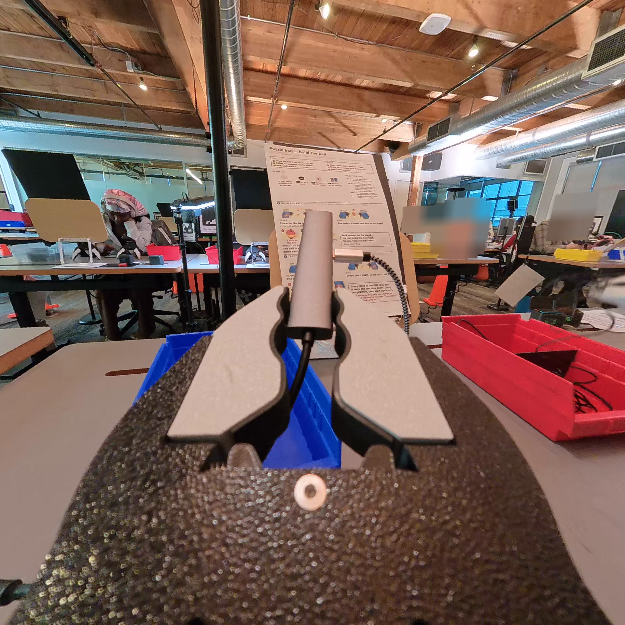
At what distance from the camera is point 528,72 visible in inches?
156.42

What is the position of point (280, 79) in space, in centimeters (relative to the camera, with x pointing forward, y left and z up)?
(458.1, 55.4, 407.4)

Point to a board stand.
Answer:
(335, 220)

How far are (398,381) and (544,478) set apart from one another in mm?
416

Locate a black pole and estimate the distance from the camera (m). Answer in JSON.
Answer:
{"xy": [215, 169], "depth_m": 0.787}

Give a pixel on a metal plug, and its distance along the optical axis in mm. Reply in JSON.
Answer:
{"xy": [351, 255], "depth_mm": 166}

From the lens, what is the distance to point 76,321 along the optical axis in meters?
2.593

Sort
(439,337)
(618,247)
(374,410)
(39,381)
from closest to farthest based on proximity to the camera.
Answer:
1. (374,410)
2. (39,381)
3. (439,337)
4. (618,247)

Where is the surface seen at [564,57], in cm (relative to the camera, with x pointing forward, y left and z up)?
(355.7, -341.6, 345.5)

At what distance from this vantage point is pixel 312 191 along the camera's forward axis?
23.82 inches

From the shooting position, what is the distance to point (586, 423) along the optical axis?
36.1cm

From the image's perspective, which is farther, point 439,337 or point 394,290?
point 439,337

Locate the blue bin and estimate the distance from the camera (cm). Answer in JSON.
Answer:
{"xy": [305, 420], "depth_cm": 37.8}

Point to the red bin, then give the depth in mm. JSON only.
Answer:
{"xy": [528, 375], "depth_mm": 410}

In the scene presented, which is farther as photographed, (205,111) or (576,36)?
(205,111)

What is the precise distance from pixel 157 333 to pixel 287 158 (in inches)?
90.19

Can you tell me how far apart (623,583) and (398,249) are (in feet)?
1.825

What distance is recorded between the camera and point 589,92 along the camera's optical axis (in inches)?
119.93

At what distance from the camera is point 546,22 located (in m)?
2.922

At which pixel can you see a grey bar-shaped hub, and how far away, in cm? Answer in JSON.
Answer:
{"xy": [313, 266], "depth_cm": 14.4}

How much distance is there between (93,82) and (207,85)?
656.0 cm

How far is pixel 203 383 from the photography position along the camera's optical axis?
7.5 centimetres

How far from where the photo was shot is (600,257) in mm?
2566
